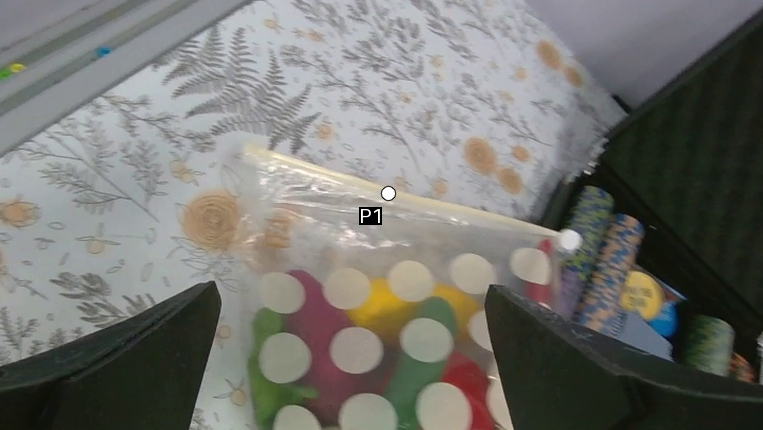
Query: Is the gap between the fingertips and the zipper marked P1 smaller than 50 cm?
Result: yes
